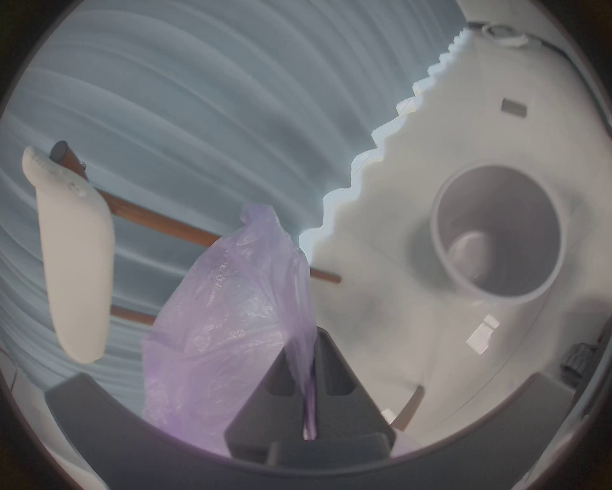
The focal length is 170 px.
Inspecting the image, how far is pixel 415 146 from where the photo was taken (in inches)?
20.88

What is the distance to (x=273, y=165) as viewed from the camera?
520mm

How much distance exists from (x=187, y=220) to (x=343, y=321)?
1.930 feet

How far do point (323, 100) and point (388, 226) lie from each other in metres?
0.504

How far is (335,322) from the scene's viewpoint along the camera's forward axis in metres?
0.530

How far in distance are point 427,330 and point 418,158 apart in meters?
0.584

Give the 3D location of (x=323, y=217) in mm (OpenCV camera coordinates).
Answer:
(74, -119, 691)

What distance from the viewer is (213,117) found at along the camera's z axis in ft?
1.208

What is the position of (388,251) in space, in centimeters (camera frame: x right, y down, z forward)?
(26.2, 1.8, 49.8)

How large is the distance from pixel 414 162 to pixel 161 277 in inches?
41.44

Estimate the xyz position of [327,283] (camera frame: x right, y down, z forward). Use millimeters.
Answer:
(81, 143, 610)

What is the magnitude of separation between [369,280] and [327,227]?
11.94 inches

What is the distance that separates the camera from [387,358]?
377mm

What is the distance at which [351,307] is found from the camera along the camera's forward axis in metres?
0.514

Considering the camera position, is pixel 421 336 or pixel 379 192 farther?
pixel 379 192

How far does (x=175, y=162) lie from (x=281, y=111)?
1.153 ft

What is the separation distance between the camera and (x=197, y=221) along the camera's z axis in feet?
1.472

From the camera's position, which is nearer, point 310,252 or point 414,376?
point 414,376

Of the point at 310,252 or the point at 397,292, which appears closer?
the point at 397,292

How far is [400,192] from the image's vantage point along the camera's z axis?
20.79 inches

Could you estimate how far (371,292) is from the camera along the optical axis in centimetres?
48.7
